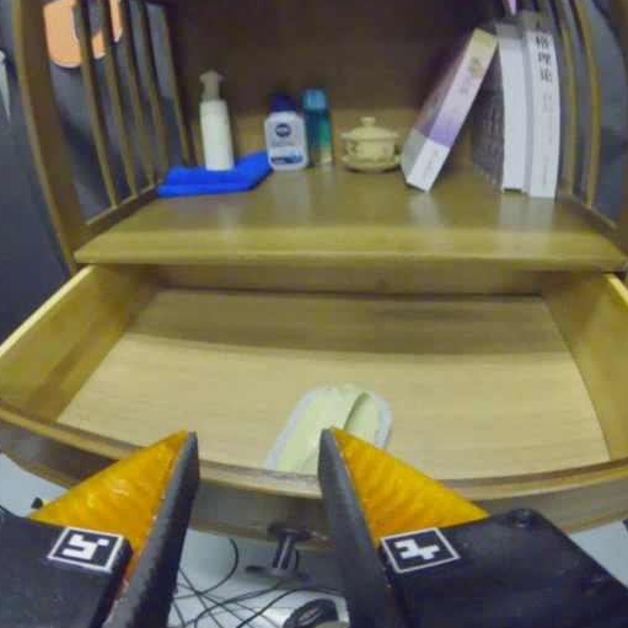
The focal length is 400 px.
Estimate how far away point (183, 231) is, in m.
0.388
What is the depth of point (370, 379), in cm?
32.7
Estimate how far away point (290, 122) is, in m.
0.536
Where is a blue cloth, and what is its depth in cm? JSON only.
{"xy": [188, 182], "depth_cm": 51.6}
